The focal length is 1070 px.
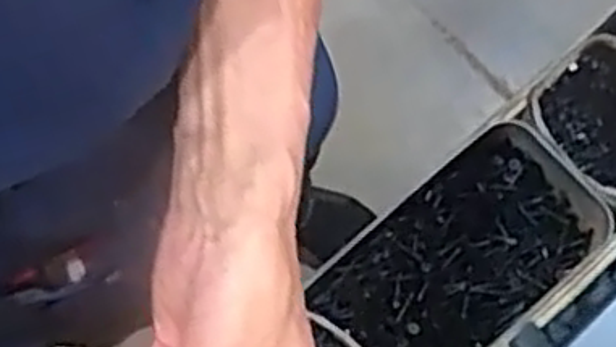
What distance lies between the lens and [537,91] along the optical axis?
81.5 centimetres

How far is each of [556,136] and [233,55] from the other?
1.446 feet

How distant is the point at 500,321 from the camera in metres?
0.80

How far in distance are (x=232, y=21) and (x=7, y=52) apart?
122 mm

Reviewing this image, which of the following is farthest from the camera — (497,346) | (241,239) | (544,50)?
(544,50)

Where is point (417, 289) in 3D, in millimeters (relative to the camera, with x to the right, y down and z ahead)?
(83, 88, 800)

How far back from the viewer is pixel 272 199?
43.3cm

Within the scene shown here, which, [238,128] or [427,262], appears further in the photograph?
[427,262]

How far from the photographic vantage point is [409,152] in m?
1.49

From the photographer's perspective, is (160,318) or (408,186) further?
(408,186)

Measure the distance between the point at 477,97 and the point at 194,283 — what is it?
109.0 cm

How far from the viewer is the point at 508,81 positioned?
4.819 feet

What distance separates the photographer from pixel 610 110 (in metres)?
0.83

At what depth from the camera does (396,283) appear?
31.41 inches

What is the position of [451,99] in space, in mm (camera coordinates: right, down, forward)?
(201, -104, 1488)

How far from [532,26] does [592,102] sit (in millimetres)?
652

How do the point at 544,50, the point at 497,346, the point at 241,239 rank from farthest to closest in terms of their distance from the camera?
the point at 544,50 > the point at 497,346 > the point at 241,239

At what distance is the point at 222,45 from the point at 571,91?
0.46 metres

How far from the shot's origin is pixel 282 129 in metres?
0.44

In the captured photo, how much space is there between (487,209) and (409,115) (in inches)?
26.77

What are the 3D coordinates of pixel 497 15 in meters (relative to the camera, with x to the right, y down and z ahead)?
(0.262, -0.219, 1.480)

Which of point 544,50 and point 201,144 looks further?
point 544,50

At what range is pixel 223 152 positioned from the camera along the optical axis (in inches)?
17.29
